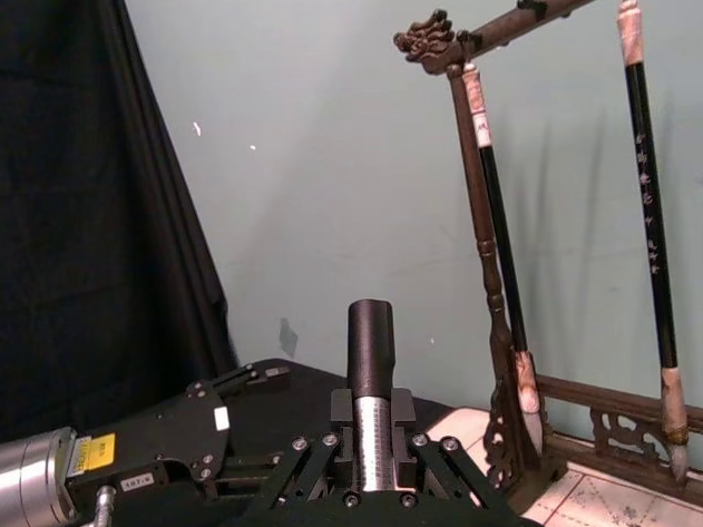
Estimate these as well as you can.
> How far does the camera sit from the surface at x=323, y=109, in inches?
Its depth is about 21.5 inches.
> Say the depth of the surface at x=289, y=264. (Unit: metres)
Looks like 0.698 metres.
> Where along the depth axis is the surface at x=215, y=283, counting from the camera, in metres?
0.883 metres.
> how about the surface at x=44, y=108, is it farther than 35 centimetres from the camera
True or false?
true
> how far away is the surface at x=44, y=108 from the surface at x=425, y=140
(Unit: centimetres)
That's roughly 69.8 centimetres.
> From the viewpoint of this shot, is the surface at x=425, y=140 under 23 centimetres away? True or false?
false
